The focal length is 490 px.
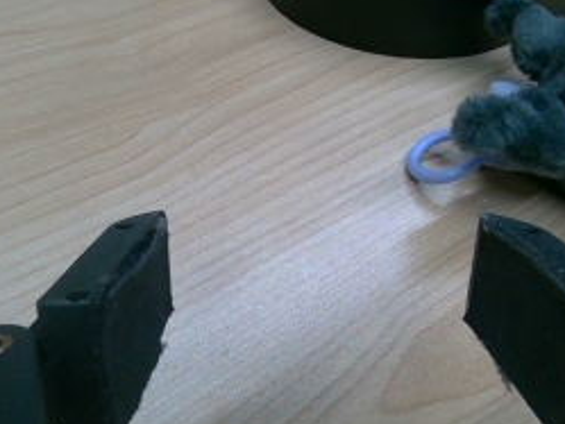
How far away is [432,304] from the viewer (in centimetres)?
14.5

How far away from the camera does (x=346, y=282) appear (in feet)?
0.488

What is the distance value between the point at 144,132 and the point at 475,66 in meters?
0.147

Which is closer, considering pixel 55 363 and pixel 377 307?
pixel 55 363

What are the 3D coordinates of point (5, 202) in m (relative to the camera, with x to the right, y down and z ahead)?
(-0.092, -0.003, 0.161)

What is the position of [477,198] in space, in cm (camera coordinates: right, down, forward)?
(6.8, -0.5, 17.2)

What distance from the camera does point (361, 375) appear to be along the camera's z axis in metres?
0.131

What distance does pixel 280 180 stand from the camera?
0.569 feet

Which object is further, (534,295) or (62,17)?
(62,17)

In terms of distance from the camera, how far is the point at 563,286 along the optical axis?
0.072 meters

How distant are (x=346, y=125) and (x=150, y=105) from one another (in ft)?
0.255

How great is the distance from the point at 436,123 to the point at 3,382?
17.6cm

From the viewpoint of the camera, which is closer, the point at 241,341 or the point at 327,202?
the point at 241,341

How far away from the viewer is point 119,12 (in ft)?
0.775

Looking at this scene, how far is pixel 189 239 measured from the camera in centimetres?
15.6

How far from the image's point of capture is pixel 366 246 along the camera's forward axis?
15.7 centimetres

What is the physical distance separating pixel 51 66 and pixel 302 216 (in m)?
0.131
